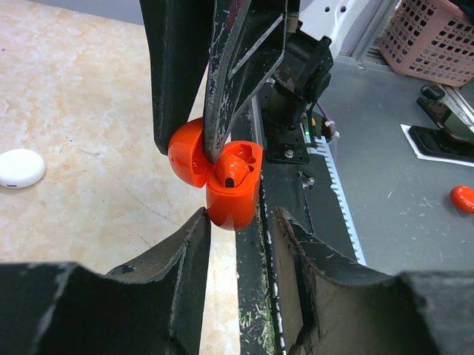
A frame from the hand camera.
**Question:** Could you work out how far sideways the hand has to go to line up with the white round case @ (21, 168)?
A) left: 24 cm B) right: 24 cm
**Answer:** A)

**Question:** How far forward along the gripper's pointing direction does the white round case @ (21, 168) sit relative to the gripper's fingertips?
A) 21 cm B) 13 cm
**Answer:** B)

